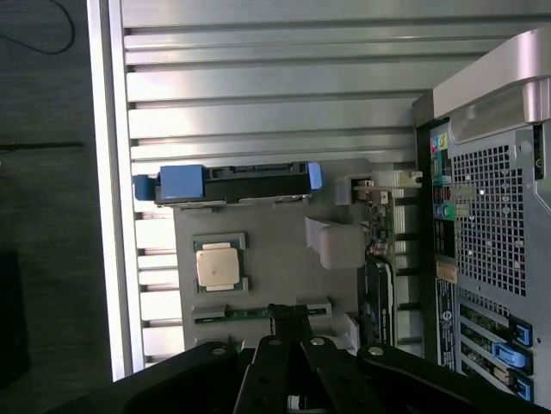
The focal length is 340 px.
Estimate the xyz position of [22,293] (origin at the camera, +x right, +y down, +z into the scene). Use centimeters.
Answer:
(-91.5, 30.0, 121.6)

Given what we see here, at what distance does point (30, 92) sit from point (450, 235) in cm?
144.1

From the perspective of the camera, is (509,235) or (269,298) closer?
(509,235)

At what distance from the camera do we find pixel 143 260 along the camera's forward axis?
0.372 metres

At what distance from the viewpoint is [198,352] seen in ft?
0.320

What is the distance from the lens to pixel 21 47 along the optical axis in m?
1.207

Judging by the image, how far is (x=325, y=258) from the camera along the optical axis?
0.234m

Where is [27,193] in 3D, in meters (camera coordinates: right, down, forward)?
(-0.891, -0.062, 1.210)

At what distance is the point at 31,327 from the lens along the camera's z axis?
121.9 cm

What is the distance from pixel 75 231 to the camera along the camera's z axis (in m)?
1.214

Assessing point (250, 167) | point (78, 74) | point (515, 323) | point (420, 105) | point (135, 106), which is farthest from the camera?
point (78, 74)

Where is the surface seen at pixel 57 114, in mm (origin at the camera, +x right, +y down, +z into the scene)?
(-784, -348, 1209)

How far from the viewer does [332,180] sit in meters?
0.370

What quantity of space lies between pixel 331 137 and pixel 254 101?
0.309 feet

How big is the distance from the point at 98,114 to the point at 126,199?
0.319ft

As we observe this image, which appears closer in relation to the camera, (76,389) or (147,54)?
(147,54)

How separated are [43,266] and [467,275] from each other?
136.9 cm

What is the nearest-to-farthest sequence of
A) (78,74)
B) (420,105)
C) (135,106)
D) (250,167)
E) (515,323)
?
1. (250,167)
2. (515,323)
3. (420,105)
4. (135,106)
5. (78,74)

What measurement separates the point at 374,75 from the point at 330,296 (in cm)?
24.9

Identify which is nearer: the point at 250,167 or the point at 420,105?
the point at 250,167

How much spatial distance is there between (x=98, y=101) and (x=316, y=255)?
29.1cm

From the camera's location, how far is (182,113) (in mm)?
370

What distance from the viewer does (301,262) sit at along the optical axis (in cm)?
36.9
